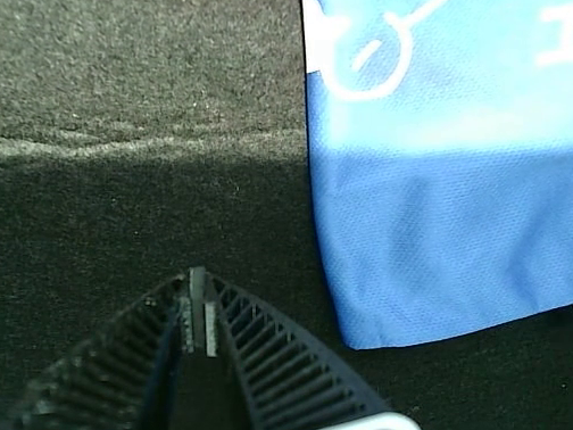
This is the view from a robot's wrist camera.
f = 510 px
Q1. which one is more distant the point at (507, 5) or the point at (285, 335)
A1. Probably the point at (507, 5).

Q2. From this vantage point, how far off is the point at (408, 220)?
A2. That's 0.196 meters.

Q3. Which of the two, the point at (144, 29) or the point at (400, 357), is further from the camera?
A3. That's the point at (400, 357).

